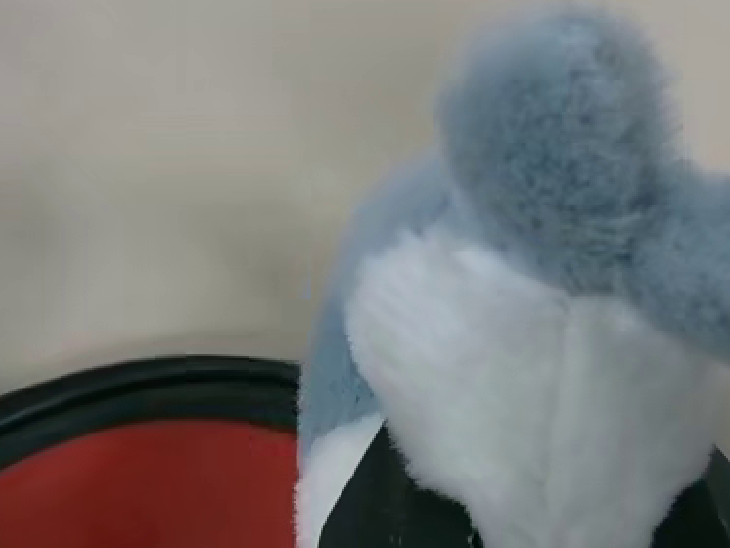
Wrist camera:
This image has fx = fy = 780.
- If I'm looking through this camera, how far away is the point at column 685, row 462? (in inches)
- 2.4 in
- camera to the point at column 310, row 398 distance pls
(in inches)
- 4.0 in
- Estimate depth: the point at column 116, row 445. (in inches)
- 6.4 in
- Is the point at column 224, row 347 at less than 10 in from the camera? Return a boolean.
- true
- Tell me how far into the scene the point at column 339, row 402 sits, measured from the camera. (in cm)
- 9.3 cm
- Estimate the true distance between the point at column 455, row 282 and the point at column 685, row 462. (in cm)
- 2.4 cm
